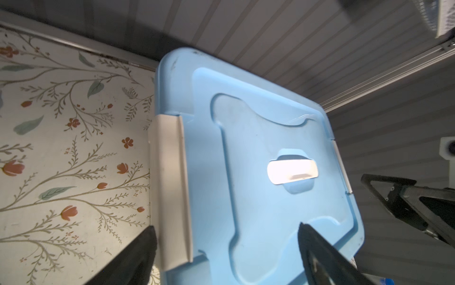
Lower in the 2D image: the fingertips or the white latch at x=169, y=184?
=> The fingertips are lower in the 2D image.
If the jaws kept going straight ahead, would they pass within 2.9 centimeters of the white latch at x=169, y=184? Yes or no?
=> no
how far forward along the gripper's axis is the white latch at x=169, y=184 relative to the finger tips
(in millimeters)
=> Estimated 22 millimeters.
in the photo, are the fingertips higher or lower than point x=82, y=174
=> The fingertips are lower in the photo.
